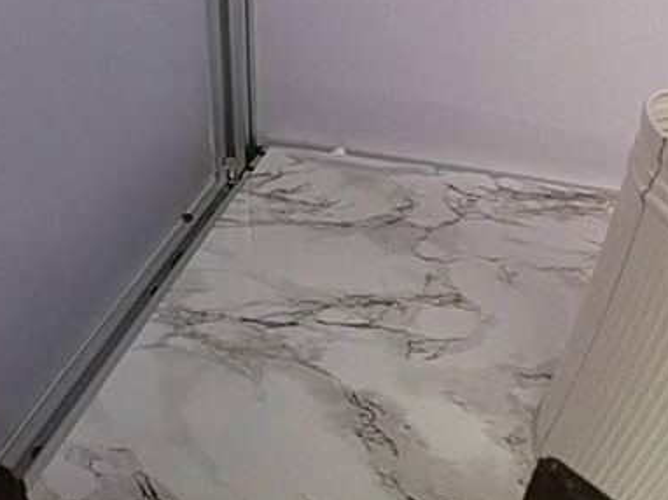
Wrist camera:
<question>Out of the point at column 347, row 219 and the point at column 259, row 104, which is closer in?</question>
<answer>The point at column 347, row 219</answer>
<question>Out of the point at column 327, row 63 and the point at column 422, row 278, which is closer in?</question>
<answer>The point at column 422, row 278</answer>
<question>Out of the point at column 97, row 479 and the point at column 282, row 144, which is closer in?</question>
<answer>The point at column 97, row 479</answer>
<question>What's the camera depth reading for the point at column 345, row 205?</question>
<answer>416 millimetres</answer>
<question>Distance of the point at column 345, row 205 relative to the point at column 347, row 219?</question>
<answer>19 millimetres</answer>
<question>dist the point at column 259, row 104 to the point at column 282, row 144?</question>
<answer>43 millimetres</answer>
<question>How much is the distance from the point at column 327, row 63 to the point at column 97, row 479?</question>
<answer>375 millimetres</answer>
